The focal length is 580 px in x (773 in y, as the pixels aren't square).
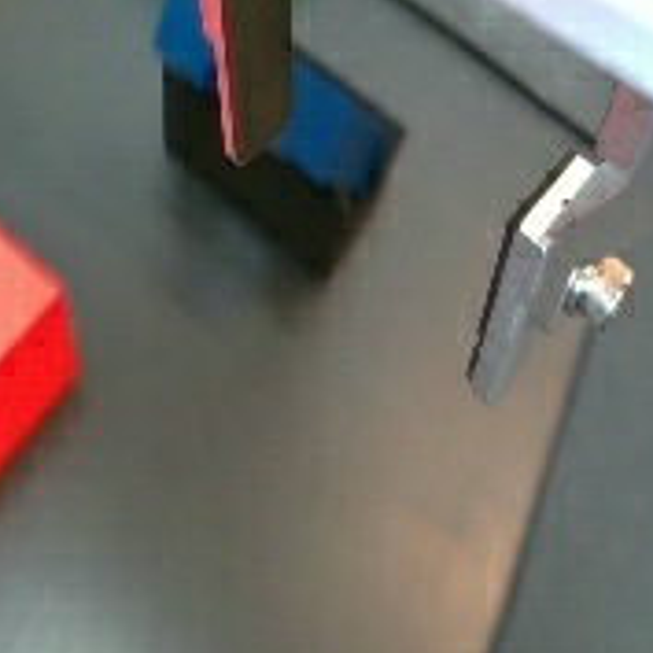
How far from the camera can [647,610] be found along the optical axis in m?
0.240

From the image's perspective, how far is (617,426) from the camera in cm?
30.7

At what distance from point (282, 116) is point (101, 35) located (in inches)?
10.69

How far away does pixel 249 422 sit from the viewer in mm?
289

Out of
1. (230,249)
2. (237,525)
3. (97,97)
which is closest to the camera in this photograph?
(237,525)

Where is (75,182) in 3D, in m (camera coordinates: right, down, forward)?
(-0.143, -0.061, 0.331)

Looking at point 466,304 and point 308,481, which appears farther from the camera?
point 466,304

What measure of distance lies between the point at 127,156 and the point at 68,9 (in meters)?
0.111

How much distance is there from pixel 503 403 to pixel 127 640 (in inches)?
8.47

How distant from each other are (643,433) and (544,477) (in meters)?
0.053

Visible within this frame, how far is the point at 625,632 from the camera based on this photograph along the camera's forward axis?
0.782 feet

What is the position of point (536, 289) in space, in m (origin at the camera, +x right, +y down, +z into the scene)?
(0.040, -0.005, 0.111)

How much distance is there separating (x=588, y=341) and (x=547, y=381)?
0.045m

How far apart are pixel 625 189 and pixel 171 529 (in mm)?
218

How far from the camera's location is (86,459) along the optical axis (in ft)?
0.862

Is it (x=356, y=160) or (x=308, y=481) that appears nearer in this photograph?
(x=308, y=481)

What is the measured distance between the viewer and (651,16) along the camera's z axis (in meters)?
0.063

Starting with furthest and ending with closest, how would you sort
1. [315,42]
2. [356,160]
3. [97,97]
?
1. [315,42]
2. [97,97]
3. [356,160]

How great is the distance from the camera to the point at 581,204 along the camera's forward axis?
10.3 cm

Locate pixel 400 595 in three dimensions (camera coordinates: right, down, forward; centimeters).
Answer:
(3.4, 9.4, 26.6)

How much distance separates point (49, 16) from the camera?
386mm

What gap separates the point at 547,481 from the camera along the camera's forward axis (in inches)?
12.26

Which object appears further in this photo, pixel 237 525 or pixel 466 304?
pixel 466 304
